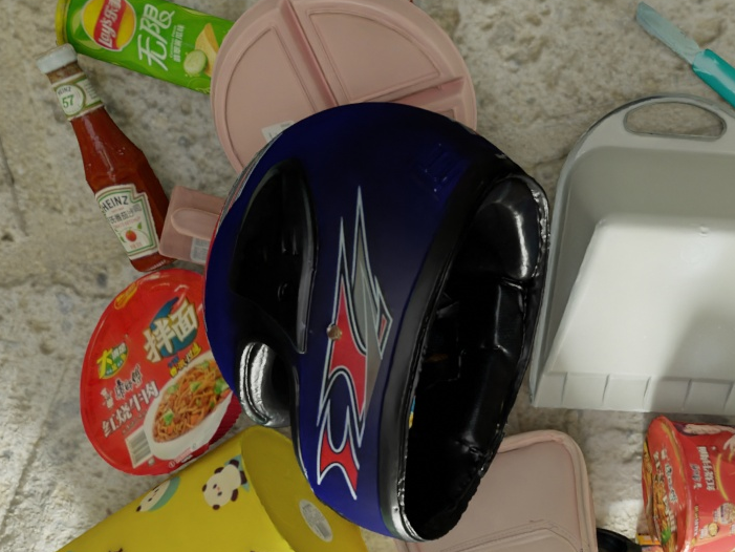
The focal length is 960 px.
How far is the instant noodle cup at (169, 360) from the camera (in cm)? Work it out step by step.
Edge pixels: (164, 268), (164, 475)
Physical size ≈ 19.1 cm
Size in the image = 475 - 268 = 207 px
Distance from the camera = focal length * physical size / size in the image = 960 * 19.1 / 207 = 88.6 cm
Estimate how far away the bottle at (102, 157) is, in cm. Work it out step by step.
Edge pixels: (50, 49), (168, 265)
Physical size ≈ 22.1 cm
Size in the image = sqrt((168 - 50)^2 + (265 - 49)^2) = 246 px
Distance from the camera = focal length * physical size / size in the image = 960 * 22.1 / 246 = 86.2 cm
